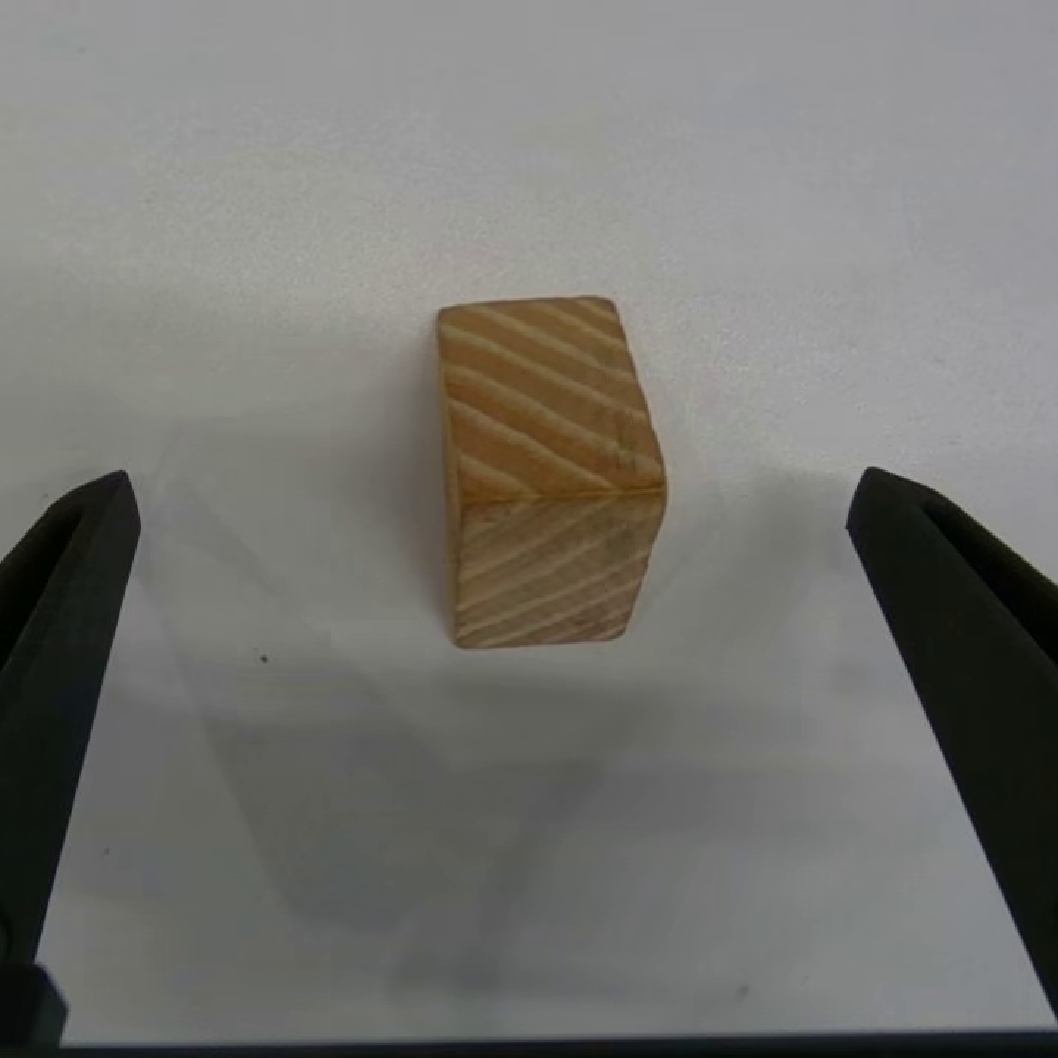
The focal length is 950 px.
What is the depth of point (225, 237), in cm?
12.6
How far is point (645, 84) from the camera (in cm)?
12.7
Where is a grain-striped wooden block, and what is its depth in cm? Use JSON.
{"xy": [551, 445], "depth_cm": 11.2}
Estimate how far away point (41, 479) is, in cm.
12.9
